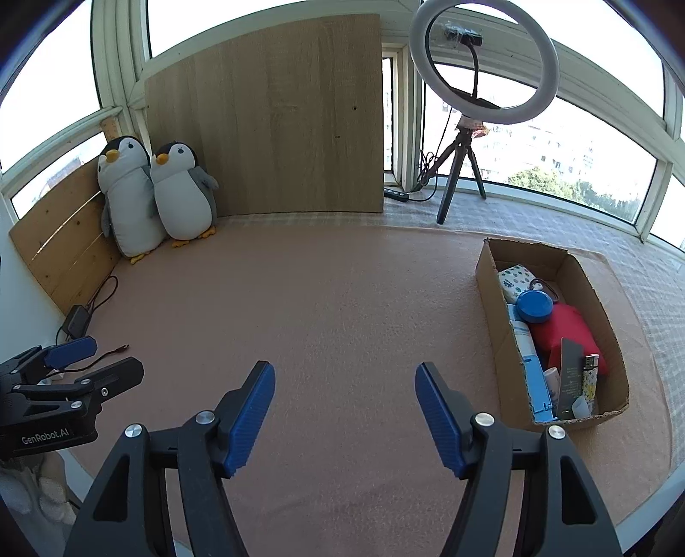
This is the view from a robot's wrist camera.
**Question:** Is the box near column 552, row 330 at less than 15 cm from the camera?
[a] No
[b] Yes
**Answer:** [a] No

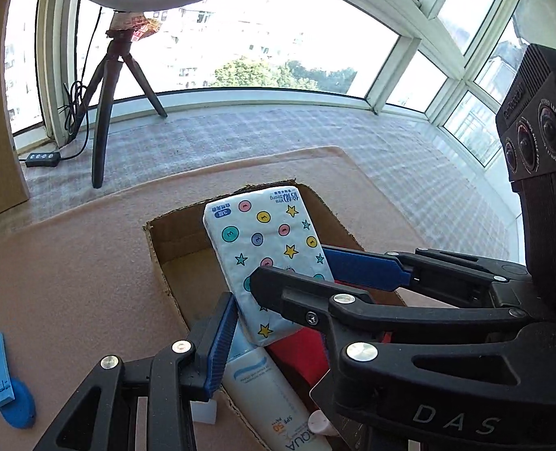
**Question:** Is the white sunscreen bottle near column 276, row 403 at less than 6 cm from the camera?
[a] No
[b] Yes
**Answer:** [a] No

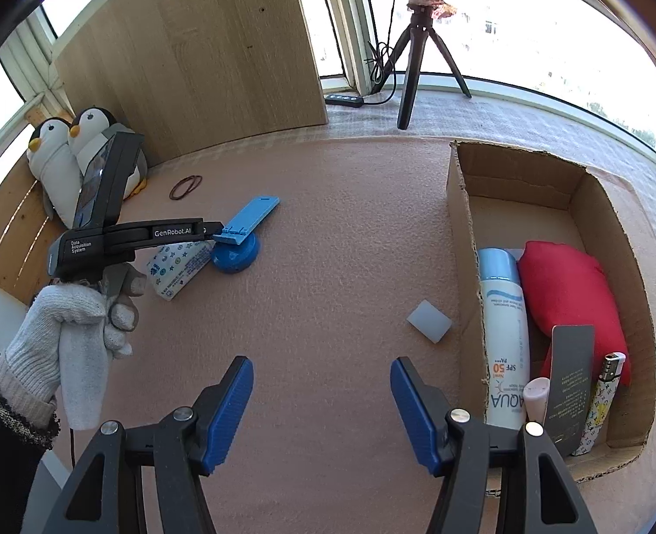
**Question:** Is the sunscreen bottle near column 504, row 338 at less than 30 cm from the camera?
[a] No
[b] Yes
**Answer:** [b] Yes

